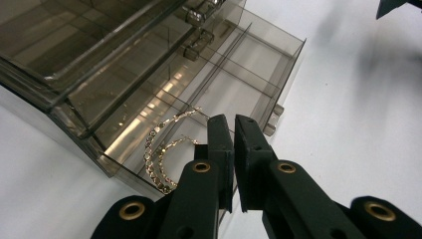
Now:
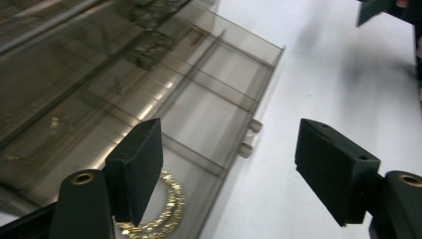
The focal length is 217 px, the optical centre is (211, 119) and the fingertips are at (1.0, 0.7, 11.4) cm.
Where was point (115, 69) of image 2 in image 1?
[170, 59]
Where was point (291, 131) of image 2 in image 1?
[309, 115]
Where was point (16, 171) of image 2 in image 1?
[101, 139]
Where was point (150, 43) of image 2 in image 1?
[194, 37]
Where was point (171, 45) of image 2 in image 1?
[210, 39]
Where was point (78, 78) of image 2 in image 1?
[142, 71]
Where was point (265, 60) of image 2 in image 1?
[286, 51]
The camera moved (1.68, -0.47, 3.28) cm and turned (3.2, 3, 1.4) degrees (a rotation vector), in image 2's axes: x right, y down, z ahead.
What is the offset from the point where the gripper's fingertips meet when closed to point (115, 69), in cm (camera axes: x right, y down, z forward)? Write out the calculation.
In image 1: (170, 59)
Lens distortion: small
Corrected for the turn = (170, 59) rotated by (-3.2, -3, -1.4) degrees = (157, 72)
Shift in x = 157 - 115 = 42 px
Pixels from centre = 157 - 211 = -54 px
Depth = (focal length * move right - pixels from centre * move ahead) / shift = (217 * 1.68 - (-54) * 3.28) / 42 = (364.56 - (-177.12)) / 42 = 541.68 / 42 = 12.9 cm
Right of the camera = (x - centre x) * depth / focal length = (115 - 211) * 12.9 / 217 = -5.7 cm
Down from the camera = (y - centre y) * depth / focal length = (69 - 119) * 12.9 / 217 = -3.0 cm
Offset = (right, down, depth) - fingertips = (-5.7, -3.0, 12.9) - (1.0, 0.7, 11.4) = (-6.7, -3.7, 1.5) cm
Between the fingers? no
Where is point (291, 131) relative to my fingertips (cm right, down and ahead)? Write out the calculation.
In image 1: (309, 115)
Lens distortion: small
Corrected for the turn = (309, 115) rotated by (-3.2, -3, -1.4) degrees = (296, 125)
Shift in y = 125 - 131 = -6 px, too small to triangulate
Estimated depth ≈ 20.8 cm
Right of the camera = (x - centre x) * depth / focal length = (291 - 211) * 20.8 / 217 = 7.7 cm
Down from the camera = (y - centre y) * depth / focal length = (131 - 119) * 20.8 / 217 = 1.2 cm
Offset = (right, down, depth) - fingertips = (7.7, 1.2, 20.8) - (1.0, 0.7, 11.4) = (6.7, 0.5, 9.4) cm
Between the fingers? no
